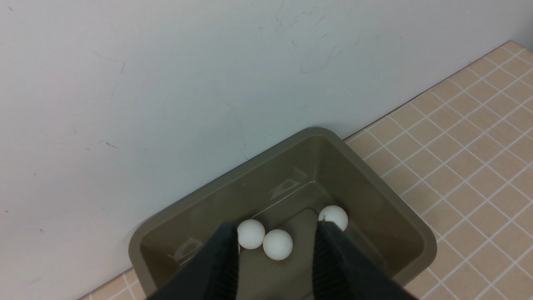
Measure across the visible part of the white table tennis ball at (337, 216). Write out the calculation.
Physical span ~ 3.8 cm
Edges: (321, 210), (347, 221)
Apparent span = sqrt((347 - 321)**2 + (221 - 210)**2) = 28 px
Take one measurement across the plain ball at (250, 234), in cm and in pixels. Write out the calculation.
Physical span ~ 3.9 cm
Edges: (249, 219), (252, 248)
Apparent span = sqrt((252 - 249)**2 + (248 - 219)**2) = 29 px
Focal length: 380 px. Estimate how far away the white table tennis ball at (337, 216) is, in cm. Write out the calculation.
Depth = focal length * physical span / apparent span = 380 * 3.8 / 28 = 51.6 cm
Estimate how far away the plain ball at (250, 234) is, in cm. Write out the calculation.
Depth = focal length * physical span / apparent span = 380 * 3.9 / 29 = 51.1 cm
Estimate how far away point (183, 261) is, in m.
0.521
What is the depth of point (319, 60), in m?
0.444
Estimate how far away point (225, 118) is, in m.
0.419
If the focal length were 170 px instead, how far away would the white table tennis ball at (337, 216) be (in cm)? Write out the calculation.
Depth = focal length * physical span / apparent span = 170 * 3.8 / 28 = 23.1 cm
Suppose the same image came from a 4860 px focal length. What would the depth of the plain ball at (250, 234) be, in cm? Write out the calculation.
Depth = focal length * physical span / apparent span = 4860 * 3.9 / 29 = 653.6 cm
